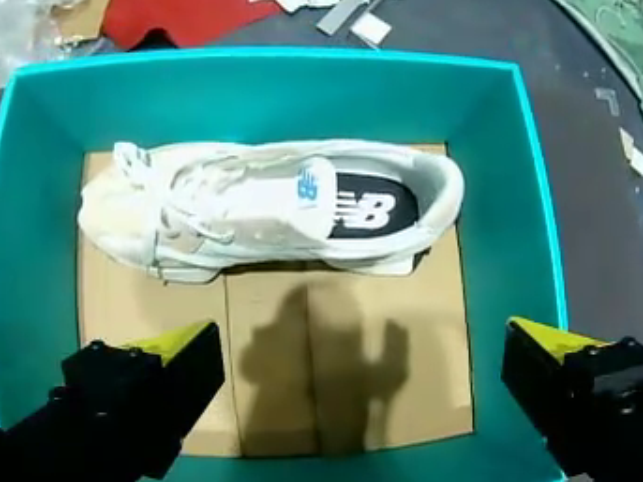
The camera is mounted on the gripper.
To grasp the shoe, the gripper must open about 0.08 meters.
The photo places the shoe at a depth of 0.24 meters.
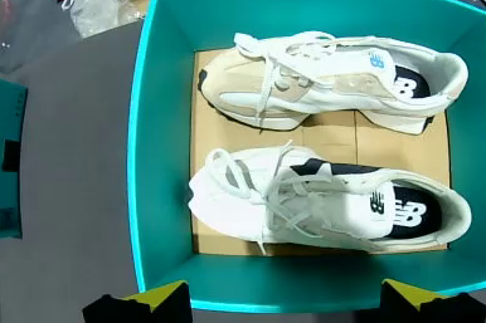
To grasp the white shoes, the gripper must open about 0.08 meters.
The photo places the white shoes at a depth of 0.23 meters.
